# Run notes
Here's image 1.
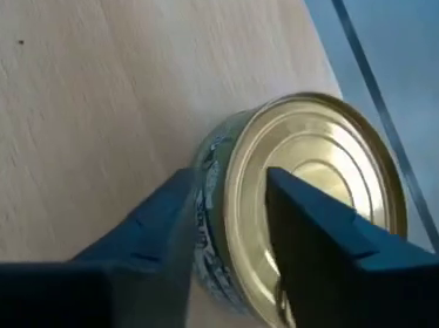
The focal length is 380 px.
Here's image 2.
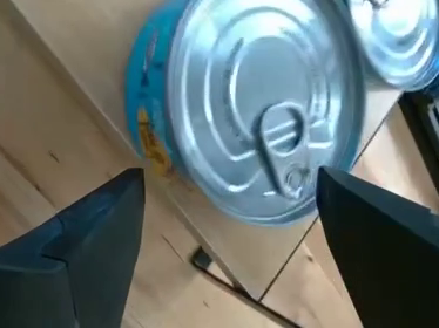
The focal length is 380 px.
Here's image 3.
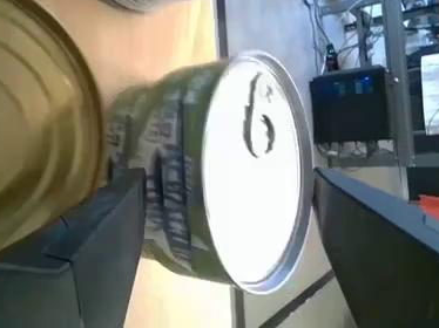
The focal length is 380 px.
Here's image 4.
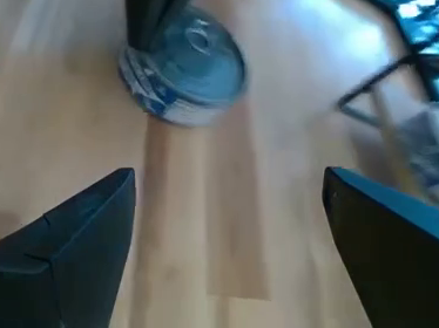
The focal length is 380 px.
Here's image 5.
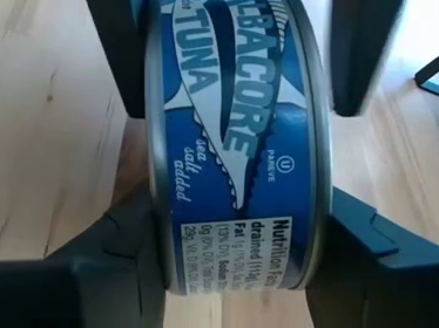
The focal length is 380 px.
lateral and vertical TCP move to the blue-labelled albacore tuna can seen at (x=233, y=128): 0.2 in to the left; 1.2 in up
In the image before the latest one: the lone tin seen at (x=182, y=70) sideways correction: 0.8 in to the left
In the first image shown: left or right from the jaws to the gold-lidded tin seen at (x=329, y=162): right
